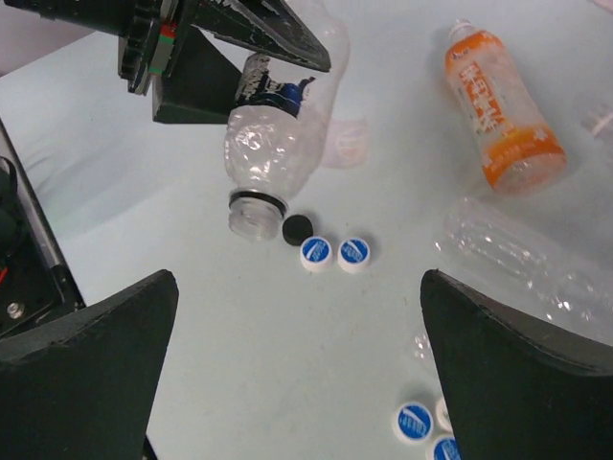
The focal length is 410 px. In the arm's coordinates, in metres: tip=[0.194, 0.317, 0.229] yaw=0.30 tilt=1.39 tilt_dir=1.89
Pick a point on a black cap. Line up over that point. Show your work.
Black cap: pixel (296, 230)
Where the gripper would land: (323, 380)
Gap right in the image ≈ -0.022 m
Gap up in the image ≈ 0.136 m
Image right, in the arm's axes = (cos(yaw), sin(yaw)) = (cos(0.30), sin(0.30)) = (0.955, 0.296)
Image up, in the arm's axes = (-sin(yaw), cos(yaw)) = (-0.296, 0.955)
Move = gap right · image right + gap up · image up = -0.022 · (0.955, 0.296) + 0.136 · (-0.296, 0.955) = (-0.061, 0.123) m
New position = tip + move = (0.194, 0.317) + (-0.061, 0.123) = (0.133, 0.440) m
Distance to move = √((-0.061)² + 0.123²) = 0.137 m
Lined up already (within 0.02 m)? 0.137 ≥ 0.02, so no
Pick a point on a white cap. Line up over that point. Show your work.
White cap: pixel (355, 249)
Where the gripper would land: (323, 380)
Gap right in the image ≈ 0.034 m
Gap up in the image ≈ 0.112 m
Image right, in the arm's axes = (cos(yaw), sin(yaw)) = (cos(0.30), sin(0.30)) = (0.955, 0.296)
Image up, in the arm's axes = (-sin(yaw), cos(yaw)) = (-0.296, 0.955)
Move = gap right · image right + gap up · image up = 0.034 · (0.955, 0.296) + 0.112 · (-0.296, 0.955) = (-0.001, 0.117) m
New position = tip + move = (0.194, 0.317) + (-0.001, 0.117) = (0.193, 0.434) m
Distance to move = √((-0.001)² + 0.117²) = 0.117 m
Lined up already (within 0.02 m)? 0.117 ≥ 0.02, so no
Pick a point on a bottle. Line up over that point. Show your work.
Bottle: pixel (522, 150)
Where the gripper would land: (323, 380)
Gap right in the image ≈ 0.184 m
Gap up in the image ≈ 0.180 m
Image right, in the arm's axes = (cos(yaw), sin(yaw)) = (cos(0.30), sin(0.30)) = (0.955, 0.296)
Image up, in the arm's axes = (-sin(yaw), cos(yaw)) = (-0.296, 0.955)
Move = gap right · image right + gap up · image up = 0.184 · (0.955, 0.296) + 0.180 · (-0.296, 0.955) = (0.122, 0.226) m
New position = tip + move = (0.194, 0.317) + (0.122, 0.226) = (0.316, 0.543) m
Distance to move = √(0.122² + 0.226²) = 0.257 m
Lined up already (within 0.02 m)? 0.257 ≥ 0.02, so no
